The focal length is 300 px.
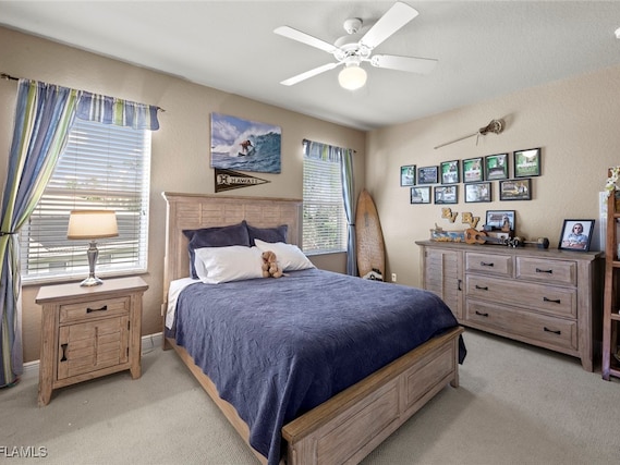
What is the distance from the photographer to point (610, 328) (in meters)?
2.28

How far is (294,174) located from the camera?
398cm

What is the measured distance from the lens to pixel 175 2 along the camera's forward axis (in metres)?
1.97

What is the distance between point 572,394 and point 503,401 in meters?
0.55

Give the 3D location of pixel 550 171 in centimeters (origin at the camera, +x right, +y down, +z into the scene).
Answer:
(249, -63, 298)

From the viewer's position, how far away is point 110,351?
2.26 metres

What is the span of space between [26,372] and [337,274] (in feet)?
8.52

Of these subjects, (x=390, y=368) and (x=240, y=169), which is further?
(x=240, y=169)

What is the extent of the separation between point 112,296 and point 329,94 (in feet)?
9.40

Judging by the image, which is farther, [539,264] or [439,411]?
[539,264]

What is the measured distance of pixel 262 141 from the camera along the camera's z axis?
11.8 ft

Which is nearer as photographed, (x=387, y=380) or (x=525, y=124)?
(x=387, y=380)

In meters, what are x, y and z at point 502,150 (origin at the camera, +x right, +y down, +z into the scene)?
(2.20, -0.93, 3.31)

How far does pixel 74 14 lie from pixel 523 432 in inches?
156

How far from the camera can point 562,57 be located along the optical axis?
2.48 metres

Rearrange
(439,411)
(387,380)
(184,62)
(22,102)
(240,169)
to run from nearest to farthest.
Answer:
(387,380) < (439,411) < (22,102) < (184,62) < (240,169)

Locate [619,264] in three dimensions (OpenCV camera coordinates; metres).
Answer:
(2.42, 0.25, 2.24)

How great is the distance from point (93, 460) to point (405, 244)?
385 cm

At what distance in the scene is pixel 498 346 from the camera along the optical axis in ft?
9.39

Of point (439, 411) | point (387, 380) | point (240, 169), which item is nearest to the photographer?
point (387, 380)

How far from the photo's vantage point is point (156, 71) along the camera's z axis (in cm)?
290

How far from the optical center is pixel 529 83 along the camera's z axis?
2.99 metres

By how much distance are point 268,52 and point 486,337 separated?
3.51 metres
